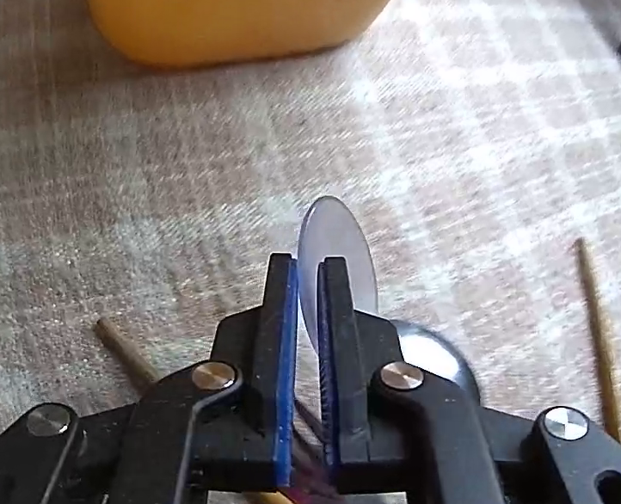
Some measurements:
Prompt: Along the viewing direction, how far away is pixel column 154, row 82? Reply in plain English.
Response: Pixel column 154, row 82 sits about 7 inches away.

Prompt: How much distance separates the camera from pixel column 261, row 57? Reply in plain English.
Response: About 7 inches from the camera.

Prompt: Estimate depth: pixel column 222, row 181. Reply in plain English.
Response: That's 7 inches.

Prompt: What's the z-distance of pixel column 580, row 317 from the camera? Reply in plain English.
Response: It's 8 inches away.

Prompt: how far apart pixel column 610, row 263 and pixel column 154, row 82
Reply in plain English.
Response: Roughly 9 inches.

Prompt: Give me the range from the camera to pixel column 481, row 194. Reply in plain English.
Response: I'd estimate 8 inches.

Prompt: Tell me how far into the scene pixel column 560, row 24 sits, measured from the camera. Reply in plain English.
Response: Maybe 11 inches.

Prompt: In three-dimensional space, how far apart are pixel column 580, row 317 and pixel column 560, row 24? Reply in plain English.
Response: That's roughly 7 inches.

